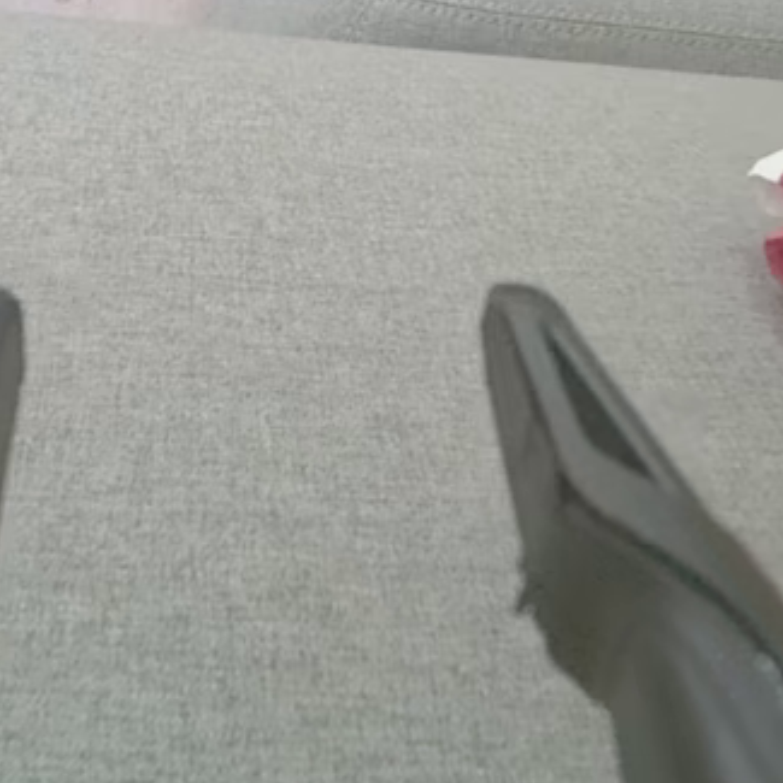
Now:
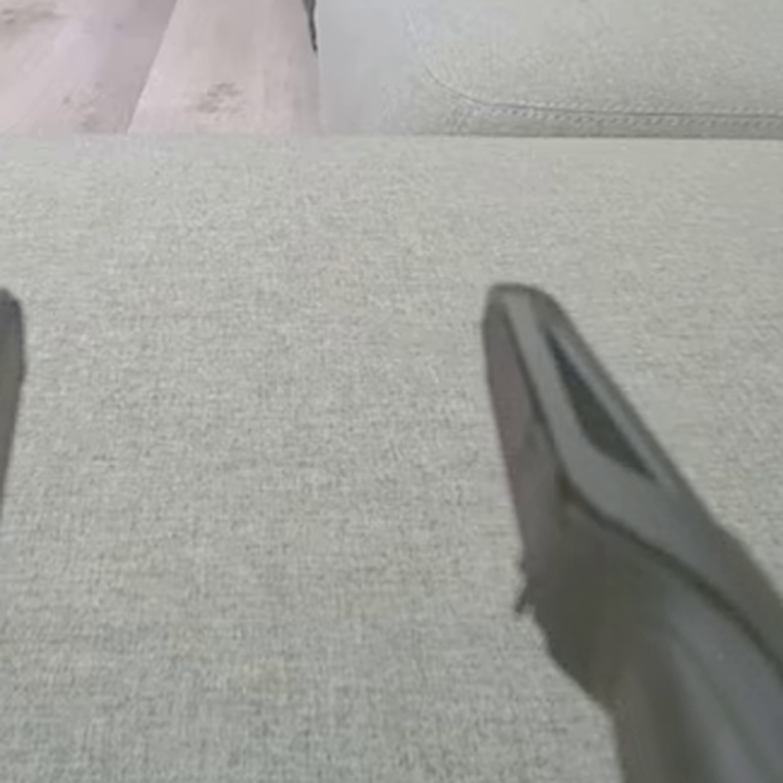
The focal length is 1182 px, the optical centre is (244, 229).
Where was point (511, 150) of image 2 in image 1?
[409, 75]
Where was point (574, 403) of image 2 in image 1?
on the gripper
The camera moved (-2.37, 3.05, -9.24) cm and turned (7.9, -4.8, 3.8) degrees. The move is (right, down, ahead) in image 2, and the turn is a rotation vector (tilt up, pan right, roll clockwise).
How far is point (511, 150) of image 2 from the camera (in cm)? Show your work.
In image 1: (409, 75)
Lens distortion: small
Without the rotation = (409, 75) rotated by (-7.9, 4.8, -3.8) degrees = (504, 224)
Parallax in y = 224 - 150 = 74 px
Pixels from centre = 224 - 229 = -5 px
Depth = (focal length * move down - pixels from centre * move ahead) / parallax = (1182 * 3.05 - (-5) * (-9.24)) / 74 = (3605.1 - 46.2) / 74 = 3558.9 / 74 = 48.1 cm
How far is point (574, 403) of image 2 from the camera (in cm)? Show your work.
In image 1: it moves with the camera, so can't triangulate
Depth: about 9.0 cm
